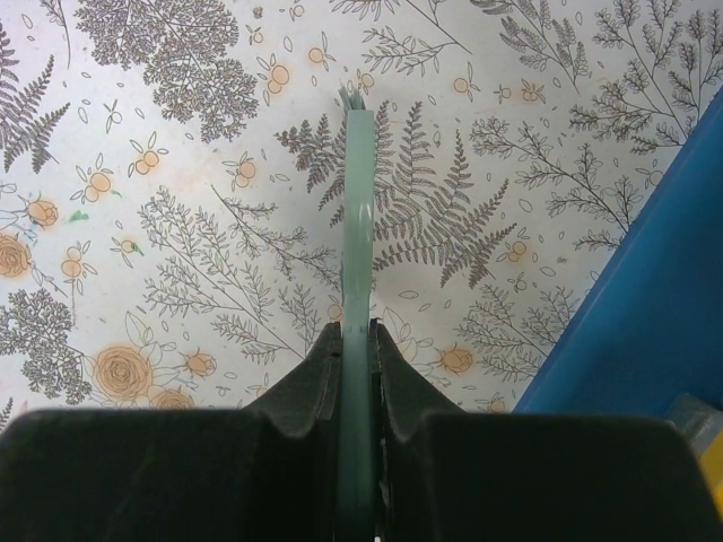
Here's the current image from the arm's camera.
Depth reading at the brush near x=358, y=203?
I'd say 15.2 cm.
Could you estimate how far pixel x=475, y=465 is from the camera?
The camera is 3.1 cm from pixel x=475, y=465.
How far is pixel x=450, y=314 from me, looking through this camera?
The camera is 29.1 cm from pixel x=450, y=314.
